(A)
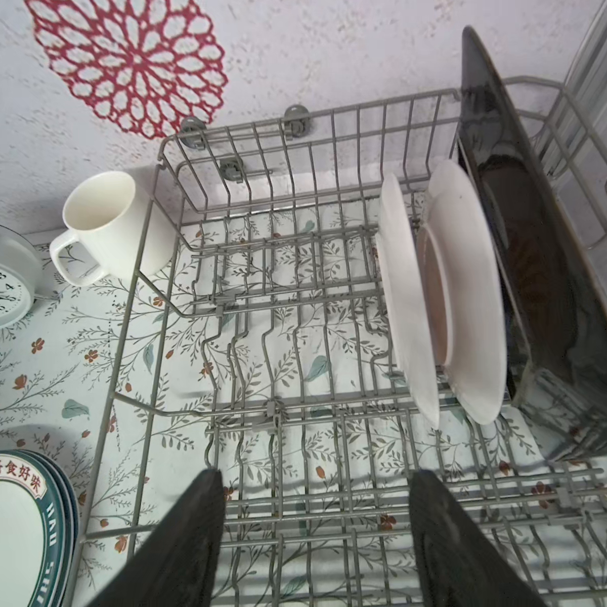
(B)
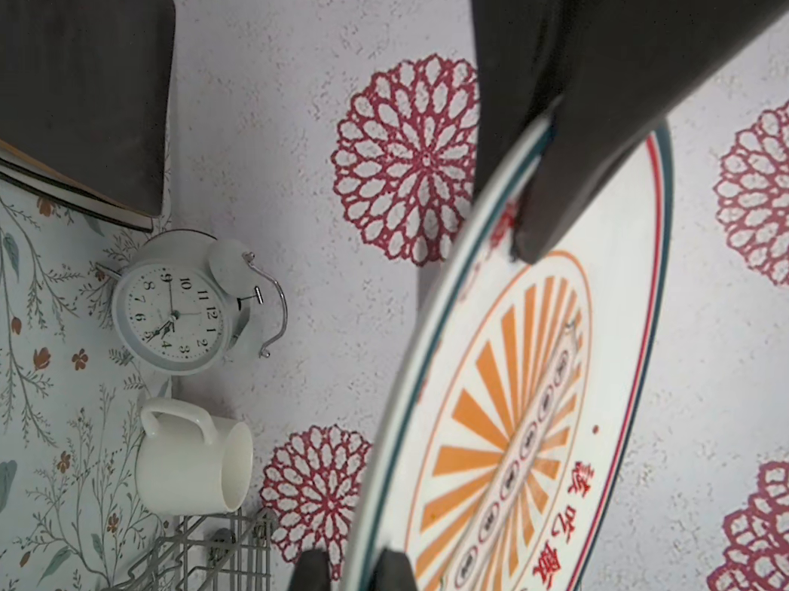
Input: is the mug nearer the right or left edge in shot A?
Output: left
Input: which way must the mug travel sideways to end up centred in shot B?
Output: right
